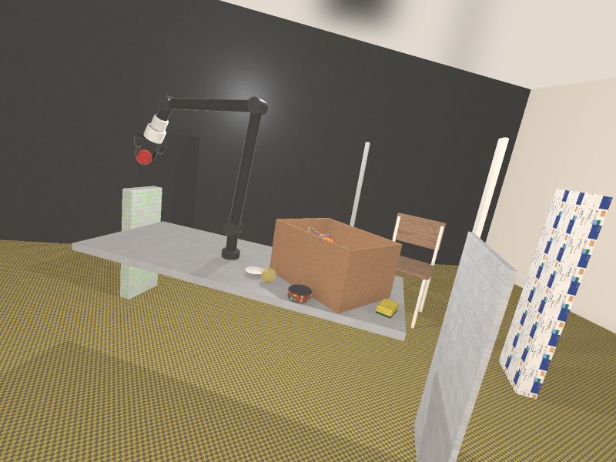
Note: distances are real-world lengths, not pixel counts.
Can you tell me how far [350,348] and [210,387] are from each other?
3.210 feet

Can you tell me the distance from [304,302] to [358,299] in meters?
0.189

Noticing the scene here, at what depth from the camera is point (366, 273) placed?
1.128 meters

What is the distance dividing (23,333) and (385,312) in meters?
2.086

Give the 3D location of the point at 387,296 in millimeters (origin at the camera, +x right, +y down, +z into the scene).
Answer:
(309, 253, 1272)

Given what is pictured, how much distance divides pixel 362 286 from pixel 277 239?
390 millimetres

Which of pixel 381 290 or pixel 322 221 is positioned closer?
pixel 381 290

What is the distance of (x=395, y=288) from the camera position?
139.1 cm

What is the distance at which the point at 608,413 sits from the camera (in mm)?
2017

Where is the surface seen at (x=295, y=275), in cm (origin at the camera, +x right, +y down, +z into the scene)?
(-4.8, 16.8, 124.2)

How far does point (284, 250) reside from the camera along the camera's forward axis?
1.284m

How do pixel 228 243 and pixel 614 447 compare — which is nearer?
pixel 228 243

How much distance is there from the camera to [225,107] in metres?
1.296

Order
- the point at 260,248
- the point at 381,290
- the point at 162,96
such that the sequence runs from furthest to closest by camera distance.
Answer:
the point at 260,248 → the point at 162,96 → the point at 381,290

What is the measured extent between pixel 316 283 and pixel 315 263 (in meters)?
0.071

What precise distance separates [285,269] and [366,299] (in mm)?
334

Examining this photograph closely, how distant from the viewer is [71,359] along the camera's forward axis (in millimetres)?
1749

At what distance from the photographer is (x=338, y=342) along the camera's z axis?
231.9 cm

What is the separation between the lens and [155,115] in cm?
138.9

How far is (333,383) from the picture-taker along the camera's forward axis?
1.896 metres

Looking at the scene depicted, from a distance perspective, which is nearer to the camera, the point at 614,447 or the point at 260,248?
the point at 260,248

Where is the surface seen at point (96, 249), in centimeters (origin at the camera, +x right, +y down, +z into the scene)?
(-83.4, 7.4, 129.2)

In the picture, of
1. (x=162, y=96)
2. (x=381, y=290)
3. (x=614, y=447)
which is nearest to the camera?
(x=381, y=290)
